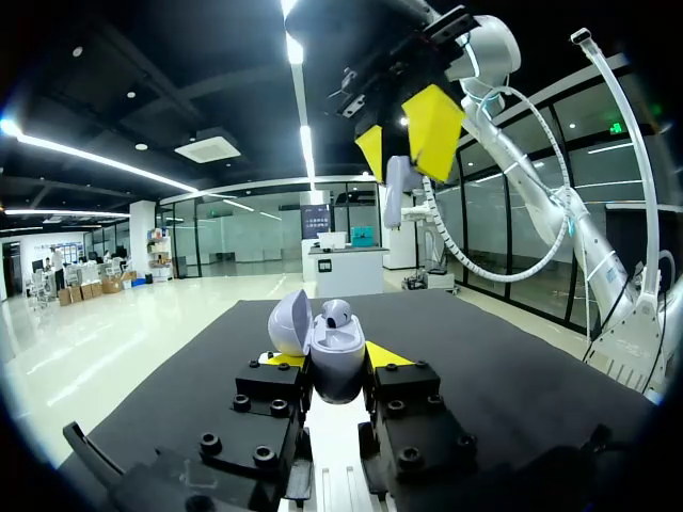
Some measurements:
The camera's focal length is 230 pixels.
| the lavender earbud case located at (338, 361) distance to camera | 0.09 m |
| lens-to-spot at pixel (245, 342) distance | 0.41 m |
| the spot at pixel (348, 381) depth | 0.09 m |
| the spot at pixel (224, 187) observed depth | 4.50 m |
